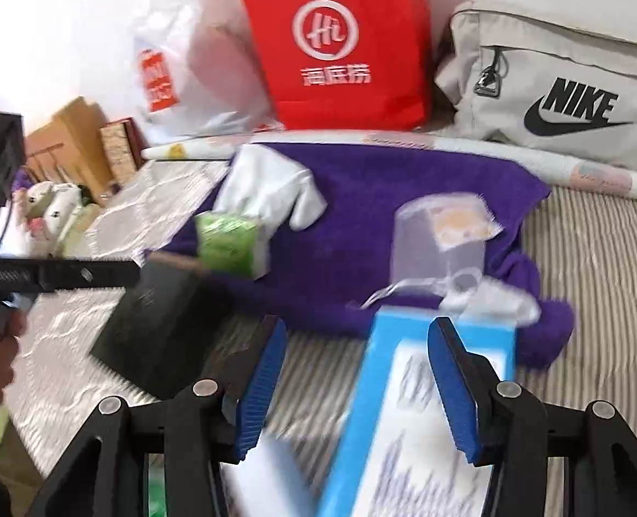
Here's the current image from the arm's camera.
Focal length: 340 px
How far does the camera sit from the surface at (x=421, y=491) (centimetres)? It's 13.1 centimetres away.
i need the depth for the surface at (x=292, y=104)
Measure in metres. It's roughly 0.465 metres from the lens.
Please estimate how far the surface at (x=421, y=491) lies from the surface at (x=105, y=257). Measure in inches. approx 18.7 inches
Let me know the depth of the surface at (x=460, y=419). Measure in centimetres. 7.7 centimetres, roughly.
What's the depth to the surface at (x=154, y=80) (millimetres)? 430 millimetres or so.
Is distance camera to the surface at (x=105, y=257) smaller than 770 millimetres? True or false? true
